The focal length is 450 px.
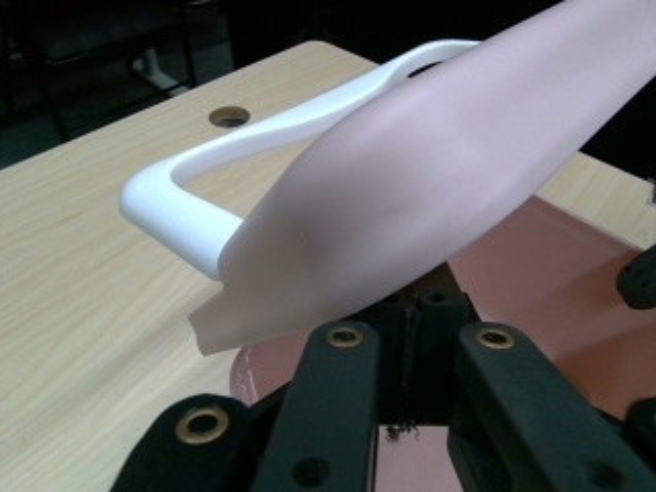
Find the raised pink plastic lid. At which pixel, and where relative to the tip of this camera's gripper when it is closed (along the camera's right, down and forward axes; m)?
(454,175), offset (0.005, -0.019, -0.039)

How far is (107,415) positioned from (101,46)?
1.141 meters

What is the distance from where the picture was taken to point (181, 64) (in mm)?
1929

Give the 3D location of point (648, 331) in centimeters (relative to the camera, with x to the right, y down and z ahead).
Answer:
(19.3, 5.1, 25.4)

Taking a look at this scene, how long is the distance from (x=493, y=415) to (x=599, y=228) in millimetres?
252

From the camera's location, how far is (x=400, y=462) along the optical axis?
0.934ft

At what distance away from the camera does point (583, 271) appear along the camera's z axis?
0.281 m

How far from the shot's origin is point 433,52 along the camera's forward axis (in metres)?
0.194

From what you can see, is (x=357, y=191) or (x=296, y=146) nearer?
(x=357, y=191)

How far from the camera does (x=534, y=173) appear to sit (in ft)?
0.253

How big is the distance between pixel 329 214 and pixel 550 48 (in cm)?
5.0

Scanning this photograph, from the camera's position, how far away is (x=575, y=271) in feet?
0.938

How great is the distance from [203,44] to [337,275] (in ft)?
7.621

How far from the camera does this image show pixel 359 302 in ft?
0.272

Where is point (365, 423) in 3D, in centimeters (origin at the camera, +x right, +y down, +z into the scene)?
(0.5, 2.2, 5.5)

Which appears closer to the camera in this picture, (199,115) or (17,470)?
(17,470)

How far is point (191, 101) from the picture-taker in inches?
22.62

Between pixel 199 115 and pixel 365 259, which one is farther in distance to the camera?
pixel 199 115
